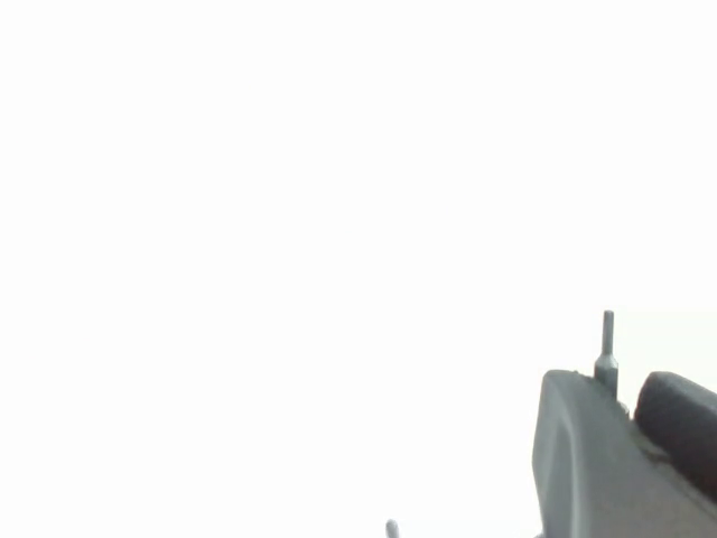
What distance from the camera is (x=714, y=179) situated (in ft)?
1.518

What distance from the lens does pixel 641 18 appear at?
0.420 m

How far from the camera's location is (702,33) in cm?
43.5

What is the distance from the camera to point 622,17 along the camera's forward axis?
41.7 cm
